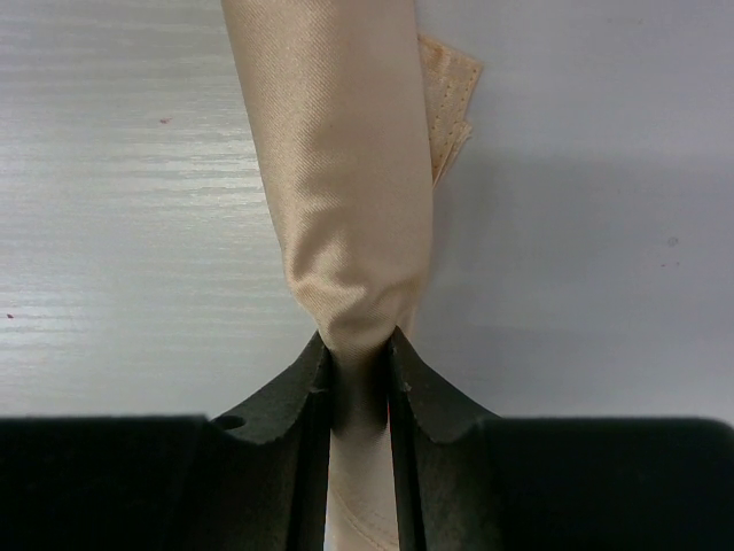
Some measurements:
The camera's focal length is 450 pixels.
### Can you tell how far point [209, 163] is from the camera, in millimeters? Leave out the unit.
133

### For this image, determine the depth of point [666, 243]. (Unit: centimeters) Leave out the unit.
13.4

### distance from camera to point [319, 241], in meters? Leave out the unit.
0.113

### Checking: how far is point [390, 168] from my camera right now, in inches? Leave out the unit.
4.5

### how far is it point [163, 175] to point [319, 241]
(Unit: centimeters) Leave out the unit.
5.9

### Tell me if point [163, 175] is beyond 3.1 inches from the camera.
yep

